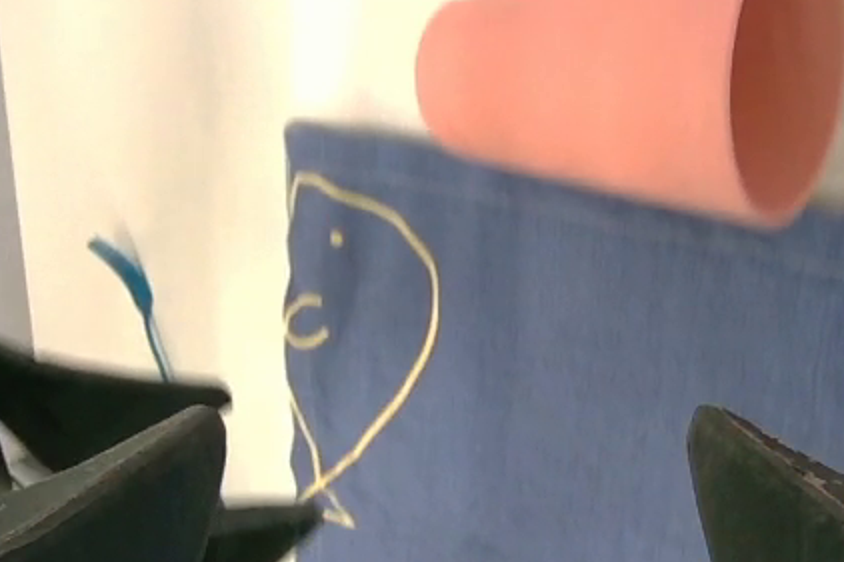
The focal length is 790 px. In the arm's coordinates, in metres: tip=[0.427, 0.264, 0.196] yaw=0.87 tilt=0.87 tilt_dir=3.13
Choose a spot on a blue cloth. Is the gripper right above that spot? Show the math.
Blue cloth: pixel (511, 341)
Going straight down, the gripper lands at: (738, 281)
Error right in the image ≈ -0.101 m
Error up in the image ≈ -0.042 m
Image right, in the arm's axes = (cos(yaw), sin(yaw)) = (cos(0.87), sin(0.87)) = (0.645, 0.764)
Image up, in the arm's axes = (-sin(yaw), cos(yaw)) = (-0.764, 0.645)
Move = error right · image right + error up · image up = -0.101 · (0.645, 0.764) + (-0.042) · (-0.764, 0.645) = (-0.033, -0.104) m
Target = tip + move = (0.427, 0.264) + (-0.033, -0.104) = (0.394, 0.160) m
Distance to move = √((-0.033)² + (-0.104)²) = 0.109 m
Lined up (within 0.02 m)? 0.109 ≥ 0.02, so no
